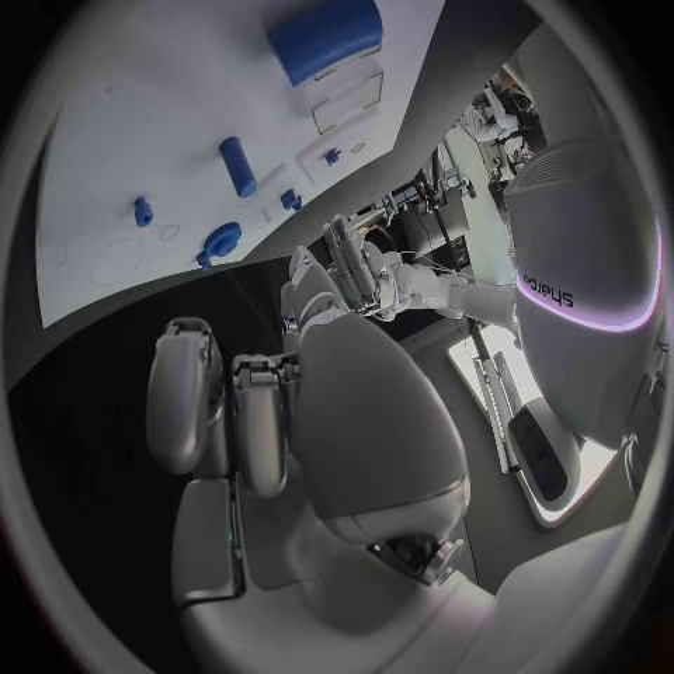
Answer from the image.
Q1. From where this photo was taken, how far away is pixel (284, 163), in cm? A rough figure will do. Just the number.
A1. 18

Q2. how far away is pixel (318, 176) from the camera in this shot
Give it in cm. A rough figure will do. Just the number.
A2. 25

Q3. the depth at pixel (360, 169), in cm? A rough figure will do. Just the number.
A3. 34

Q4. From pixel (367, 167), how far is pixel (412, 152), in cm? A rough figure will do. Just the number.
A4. 14

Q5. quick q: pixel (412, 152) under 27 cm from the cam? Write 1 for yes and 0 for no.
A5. 0

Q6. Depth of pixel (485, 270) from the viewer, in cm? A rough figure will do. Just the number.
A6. 357

